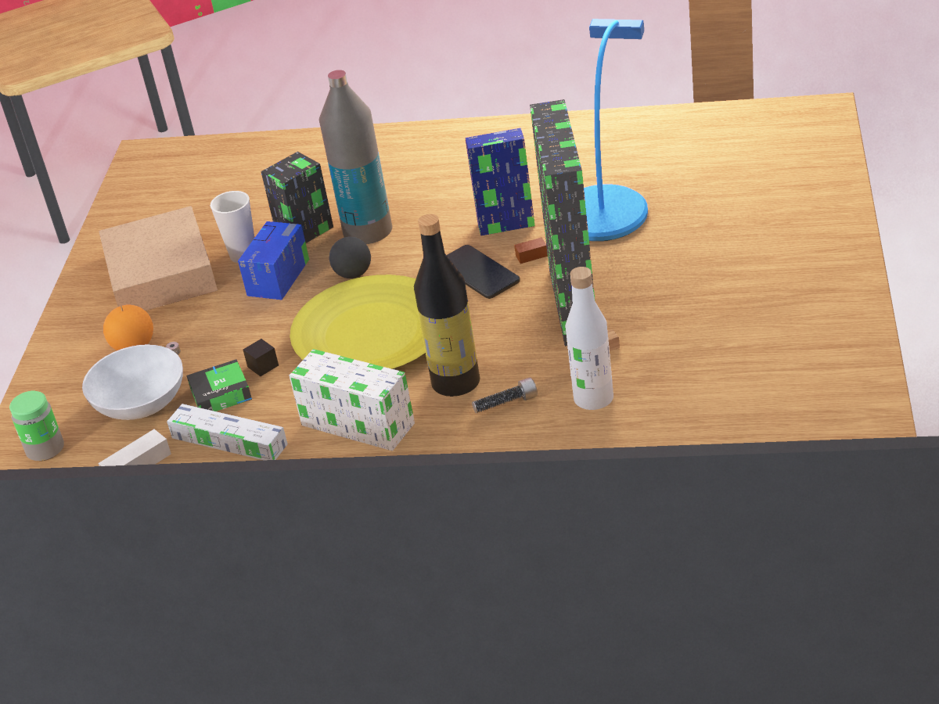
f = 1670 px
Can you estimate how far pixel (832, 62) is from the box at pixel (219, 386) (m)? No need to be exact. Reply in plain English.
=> Estimated: 2.5 m.
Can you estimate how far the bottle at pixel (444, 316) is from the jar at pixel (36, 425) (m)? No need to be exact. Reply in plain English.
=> Estimated: 0.6 m.
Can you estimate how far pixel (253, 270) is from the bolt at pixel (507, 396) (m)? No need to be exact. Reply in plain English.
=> Estimated: 0.5 m.
